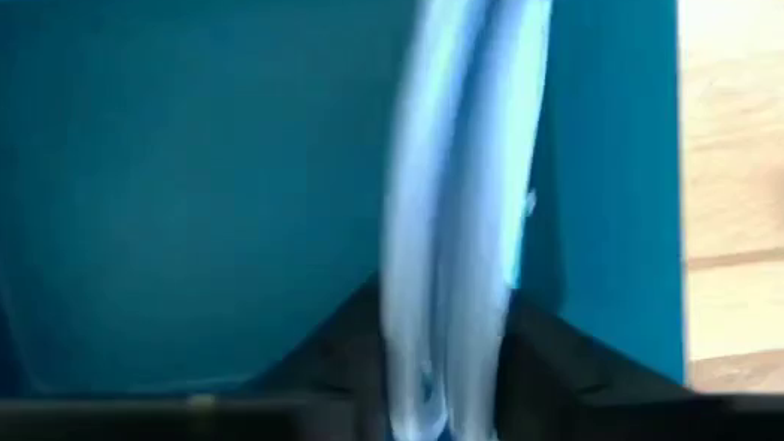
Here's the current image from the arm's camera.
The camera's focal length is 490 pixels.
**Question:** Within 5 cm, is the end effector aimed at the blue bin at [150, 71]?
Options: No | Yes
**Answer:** No

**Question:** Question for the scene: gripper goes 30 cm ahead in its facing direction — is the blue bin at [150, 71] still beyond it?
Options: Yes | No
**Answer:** No

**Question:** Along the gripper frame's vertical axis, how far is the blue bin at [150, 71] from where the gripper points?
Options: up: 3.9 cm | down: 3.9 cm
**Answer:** up: 3.9 cm

